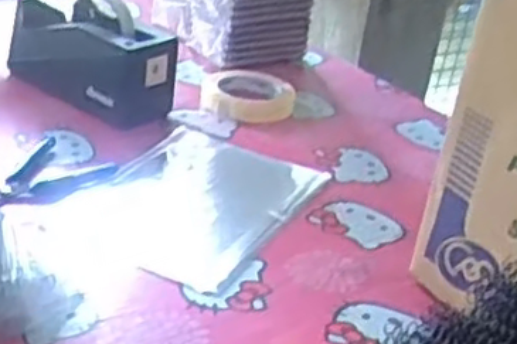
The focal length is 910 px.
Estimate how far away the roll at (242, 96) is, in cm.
106.7
